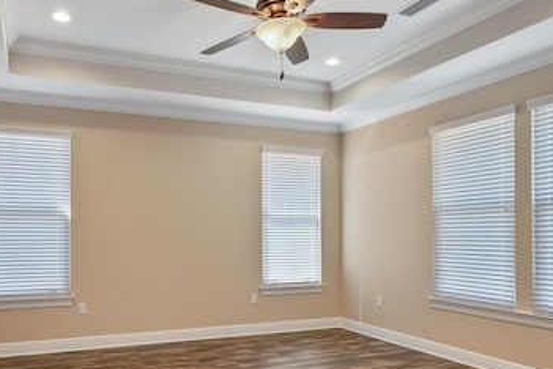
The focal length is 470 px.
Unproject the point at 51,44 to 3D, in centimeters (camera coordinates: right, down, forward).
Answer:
(-209, -128, 420)

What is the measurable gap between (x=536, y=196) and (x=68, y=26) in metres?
4.23

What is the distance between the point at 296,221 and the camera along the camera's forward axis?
20.5 ft

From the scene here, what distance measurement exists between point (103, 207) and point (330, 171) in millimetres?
3084

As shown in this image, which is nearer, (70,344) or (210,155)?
(70,344)

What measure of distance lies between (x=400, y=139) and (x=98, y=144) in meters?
3.45

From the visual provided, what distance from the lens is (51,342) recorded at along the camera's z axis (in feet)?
15.0

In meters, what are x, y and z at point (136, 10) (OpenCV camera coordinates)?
(-1.12, -1.37, 3.71)

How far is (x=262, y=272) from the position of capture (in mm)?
5916

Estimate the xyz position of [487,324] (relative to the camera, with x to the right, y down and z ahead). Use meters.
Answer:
(1.94, 1.33, 4.65)

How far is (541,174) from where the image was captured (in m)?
4.35

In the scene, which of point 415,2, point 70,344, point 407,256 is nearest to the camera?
point 415,2

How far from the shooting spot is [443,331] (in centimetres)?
505

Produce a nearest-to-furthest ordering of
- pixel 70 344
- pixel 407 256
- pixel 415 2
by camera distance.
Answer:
1. pixel 415 2
2. pixel 70 344
3. pixel 407 256

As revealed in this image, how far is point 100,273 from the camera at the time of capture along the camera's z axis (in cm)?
490

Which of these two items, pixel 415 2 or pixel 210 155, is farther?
pixel 210 155

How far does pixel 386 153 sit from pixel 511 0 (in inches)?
90.9

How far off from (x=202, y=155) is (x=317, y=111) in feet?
4.84

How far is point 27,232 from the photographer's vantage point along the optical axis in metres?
4.60

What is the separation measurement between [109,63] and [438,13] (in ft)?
9.75

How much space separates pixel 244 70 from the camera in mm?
5178

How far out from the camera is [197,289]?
5453mm
